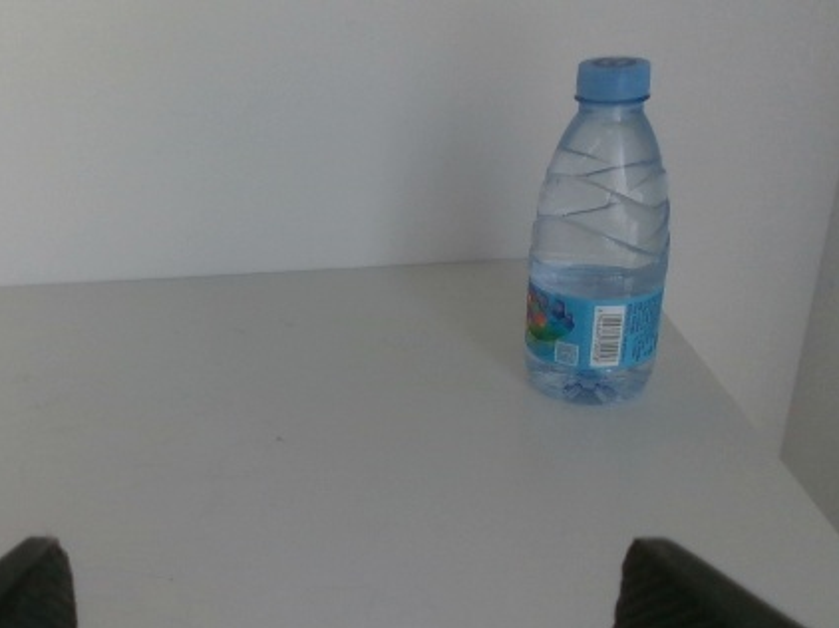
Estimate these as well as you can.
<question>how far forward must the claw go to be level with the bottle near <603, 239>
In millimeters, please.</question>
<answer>314 mm</answer>
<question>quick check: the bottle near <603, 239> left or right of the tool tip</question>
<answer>Right</answer>
